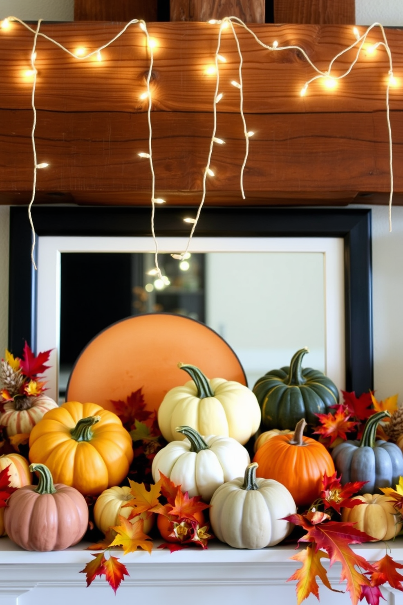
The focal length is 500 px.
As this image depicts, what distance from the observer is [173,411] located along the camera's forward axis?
934 mm

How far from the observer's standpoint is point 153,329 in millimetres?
1134

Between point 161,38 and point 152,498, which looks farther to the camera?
point 161,38

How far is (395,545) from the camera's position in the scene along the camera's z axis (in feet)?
2.59

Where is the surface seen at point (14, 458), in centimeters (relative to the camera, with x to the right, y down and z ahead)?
(-32, 27, 86)

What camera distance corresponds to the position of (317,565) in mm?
734

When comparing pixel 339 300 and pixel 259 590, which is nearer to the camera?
pixel 259 590

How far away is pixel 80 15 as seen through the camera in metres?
1.06

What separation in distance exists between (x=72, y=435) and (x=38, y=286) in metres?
0.41

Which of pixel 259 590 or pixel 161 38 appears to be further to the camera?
pixel 161 38

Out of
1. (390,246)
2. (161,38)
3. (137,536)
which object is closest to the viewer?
(137,536)

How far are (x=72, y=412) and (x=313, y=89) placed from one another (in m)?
0.79

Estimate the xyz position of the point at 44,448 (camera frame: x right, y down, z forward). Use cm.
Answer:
(-27, 25, 86)

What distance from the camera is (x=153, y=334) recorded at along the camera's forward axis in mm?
1131

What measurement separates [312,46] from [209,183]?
1.14ft

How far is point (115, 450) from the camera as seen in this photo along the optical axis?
88 cm

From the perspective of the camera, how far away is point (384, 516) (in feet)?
2.57

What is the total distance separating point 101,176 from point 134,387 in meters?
0.46

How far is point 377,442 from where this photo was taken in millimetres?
911

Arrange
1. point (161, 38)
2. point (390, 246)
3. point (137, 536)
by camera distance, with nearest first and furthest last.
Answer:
point (137, 536) → point (161, 38) → point (390, 246)

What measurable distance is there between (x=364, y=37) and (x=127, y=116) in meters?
0.50

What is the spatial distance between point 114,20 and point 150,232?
17.8 inches

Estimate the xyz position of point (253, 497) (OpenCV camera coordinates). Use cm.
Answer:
(8, 29, 75)
